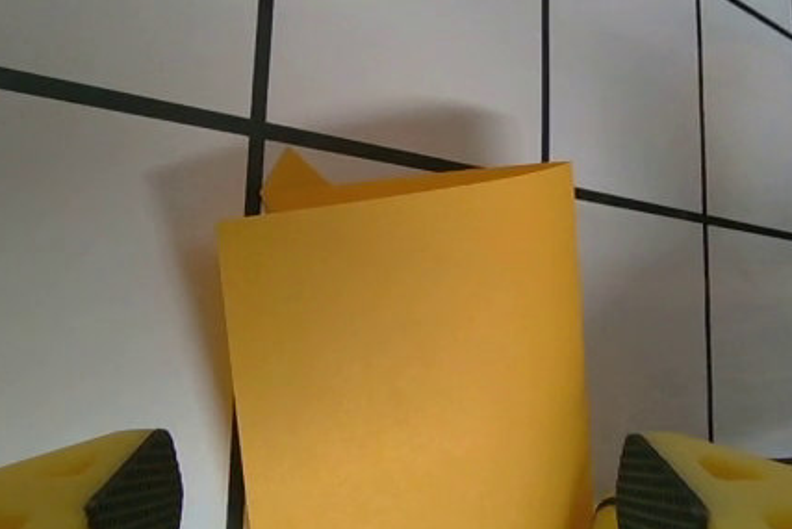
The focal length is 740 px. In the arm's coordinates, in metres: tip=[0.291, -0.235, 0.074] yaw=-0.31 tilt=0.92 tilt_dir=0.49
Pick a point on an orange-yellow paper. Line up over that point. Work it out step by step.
Orange-yellow paper: pixel (405, 312)
Spot straight below the gripper: (171, 410)
Offset right in the image ≈ 0.041 m
Offset up in the image ≈ 0.018 m
Image right, in the arm's axes = (cos(yaw), sin(yaw)) = (cos(-0.31), sin(-0.31)) = (0.952, -0.305)
Image up, in the arm's axes = (-sin(yaw), cos(yaw)) = (0.305, 0.952)
Move = offset right × image right + offset up × image up = 0.041 × (0.952, -0.305) + 0.018 × (0.305, 0.952) = (0.045, 0.005) m
Target = tip + move = (0.291, -0.235) + (0.045, 0.005) = (0.336, -0.230) m
Length of the move = √(0.045² + 0.005²) = 0.045 m
Already lined up (within 0.02 m)? 0.045 ≥ 0.02, so no
